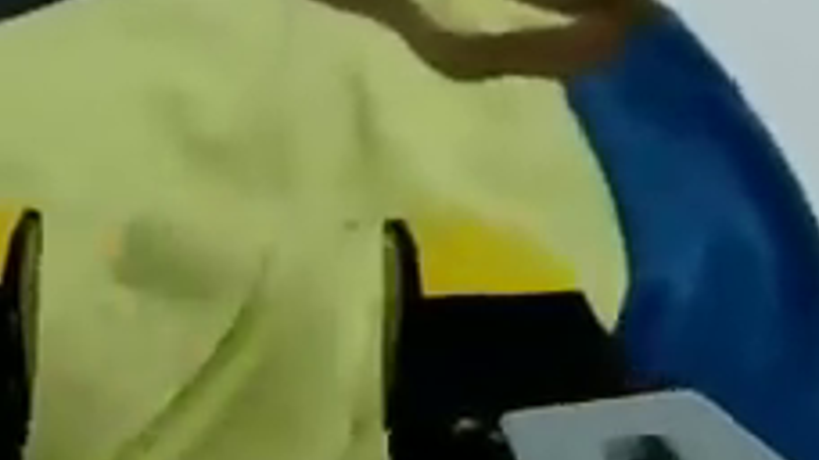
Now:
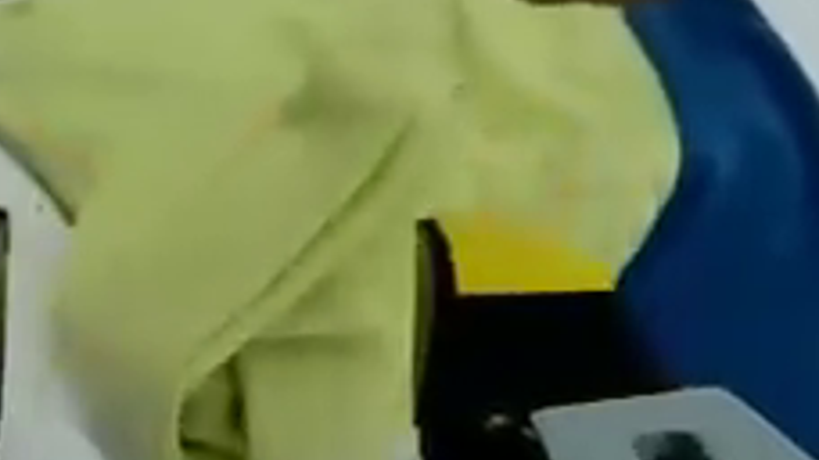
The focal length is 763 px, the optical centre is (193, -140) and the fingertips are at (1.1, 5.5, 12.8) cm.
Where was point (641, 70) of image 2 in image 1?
[582, 161]
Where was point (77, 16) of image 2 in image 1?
out of view
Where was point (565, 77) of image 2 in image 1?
[491, 172]
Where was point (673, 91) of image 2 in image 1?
[620, 190]
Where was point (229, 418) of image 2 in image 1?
out of view
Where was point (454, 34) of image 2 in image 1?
[356, 120]
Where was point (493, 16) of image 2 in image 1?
[404, 96]
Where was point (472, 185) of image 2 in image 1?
[361, 327]
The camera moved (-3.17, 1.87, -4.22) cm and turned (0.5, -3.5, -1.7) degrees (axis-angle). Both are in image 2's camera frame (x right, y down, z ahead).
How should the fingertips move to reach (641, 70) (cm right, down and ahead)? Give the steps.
Same point in image 1: (582, 161)
Lens distortion: too large to triangulate
Estimated depth ~ 20.9 cm
Right of the camera ~ 14.4 cm
Down from the camera ~ 6.8 cm
Offset = (right, down, depth) - fingertips = (14.4, 6.8, 20.9) - (1.1, 5.5, 12.8) = (13.3, 1.3, 8.1) cm
Would the fingertips close on that exact spot? no
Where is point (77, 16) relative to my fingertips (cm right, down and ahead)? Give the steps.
Same point in image 1: out of view, so can't triangulate
Estimated depth ~ 29.7 cm
Right of the camera ~ -4.6 cm
Down from the camera ~ 6.2 cm
Offset = (right, down, depth) - fingertips = (-4.6, 6.2, 29.7) - (1.1, 5.5, 12.8) = (-5.7, 0.7, 16.9) cm
Would the fingertips close on that exact spot? no
